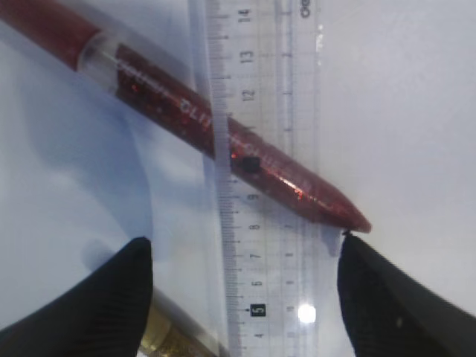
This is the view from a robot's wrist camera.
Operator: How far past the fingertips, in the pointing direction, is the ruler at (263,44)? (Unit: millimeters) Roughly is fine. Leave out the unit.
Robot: 10
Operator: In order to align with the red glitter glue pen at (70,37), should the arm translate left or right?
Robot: left
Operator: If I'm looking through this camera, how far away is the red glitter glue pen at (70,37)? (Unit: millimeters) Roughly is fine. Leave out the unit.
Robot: 93
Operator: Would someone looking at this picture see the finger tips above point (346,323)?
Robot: yes
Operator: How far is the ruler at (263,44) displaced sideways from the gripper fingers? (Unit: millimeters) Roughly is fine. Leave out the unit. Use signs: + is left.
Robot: -5
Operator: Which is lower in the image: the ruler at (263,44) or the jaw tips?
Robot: the jaw tips
